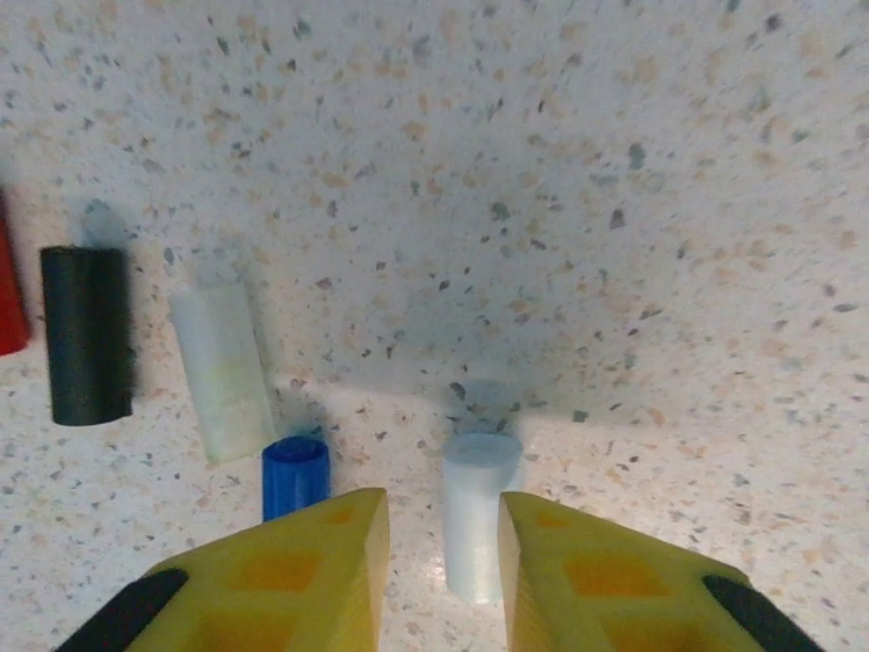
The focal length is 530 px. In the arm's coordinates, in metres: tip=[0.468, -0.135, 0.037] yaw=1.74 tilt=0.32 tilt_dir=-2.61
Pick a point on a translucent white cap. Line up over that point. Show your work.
Translucent white cap: at (222, 375)
Where the gripper would land: (448, 489)
Offset right in the picture ~ -0.050 m
Offset up in the picture ~ 0.020 m
Picture right, in the arm's axes = (cos(yaw), sin(yaw)) = (cos(1.74), sin(1.74)) = (-0.168, 0.986)
Picture up, in the arm's axes = (-sin(yaw), cos(yaw)) = (-0.986, -0.168)
Move = offset right * picture right + offset up * picture up = -0.050 * (-0.168, 0.986) + 0.020 * (-0.986, -0.168) = (-0.011, -0.053) m
New position = tip + move = (0.468, -0.135) + (-0.011, -0.053) = (0.457, -0.188) m
Length of the move = sqrt((-0.011)**2 + (-0.053)**2) = 0.054 m
Lined up before the move (within 0.02 m)? 0.054 >= 0.02, so no
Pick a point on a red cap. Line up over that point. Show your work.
Red cap: at (8, 307)
Where the gripper would land: (448, 489)
Offset right in the picture ~ -0.101 m
Offset up in the picture ~ 0.034 m
Picture right, in the arm's axes = (cos(yaw), sin(yaw)) = (cos(1.74), sin(1.74)) = (-0.168, 0.986)
Picture up, in the arm's axes = (-sin(yaw), cos(yaw)) = (-0.986, -0.168)
Move = offset right * picture right + offset up * picture up = -0.101 * (-0.168, 0.986) + 0.034 * (-0.986, -0.168) = (-0.017, -0.105) m
New position = tip + move = (0.468, -0.135) + (-0.017, -0.105) = (0.451, -0.240) m
Length of the move = sqrt((-0.017)**2 + (-0.105)**2) = 0.106 m
Lined up before the move (within 0.02 m)? 0.106 >= 0.02, so no
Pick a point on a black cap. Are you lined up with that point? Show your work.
Black cap: at (86, 334)
Where the gripper would land: (448, 489)
Offset right in the picture ~ -0.077 m
Offset up in the picture ~ 0.029 m
Picture right, in the arm's axes = (cos(yaw), sin(yaw)) = (cos(1.74), sin(1.74)) = (-0.168, 0.986)
Picture up, in the arm's axes = (-sin(yaw), cos(yaw)) = (-0.986, -0.168)
Move = offset right * picture right + offset up * picture up = -0.077 * (-0.168, 0.986) + 0.029 * (-0.986, -0.168) = (-0.016, -0.081) m
New position = tip + move = (0.468, -0.135) + (-0.016, -0.081) = (0.452, -0.216) m
Length of the move = sqrt((-0.016)**2 + (-0.081)**2) = 0.083 m
Lined up (within 0.02 m)? 0.083 >= 0.02, so no
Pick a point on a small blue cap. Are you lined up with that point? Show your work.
Small blue cap: at (295, 476)
Where the gripper would land: (448, 489)
Offset right in the picture ~ -0.032 m
Offset up in the picture ~ 0.000 m
Picture right, in the arm's axes = (cos(yaw), sin(yaw)) = (cos(1.74), sin(1.74)) = (-0.168, 0.986)
Picture up, in the arm's axes = (-sin(yaw), cos(yaw)) = (-0.986, -0.168)
Move = offset right * picture right + offset up * picture up = -0.032 * (-0.168, 0.986) + 0.000 * (-0.986, -0.168) = (0.005, -0.032) m
New position = tip + move = (0.468, -0.135) + (0.005, -0.032) = (0.473, -0.167) m
Length of the move = sqrt(0.005**2 + (-0.032)**2) = 0.032 m
Lined up (within 0.02 m)? 0.032 >= 0.02, so no
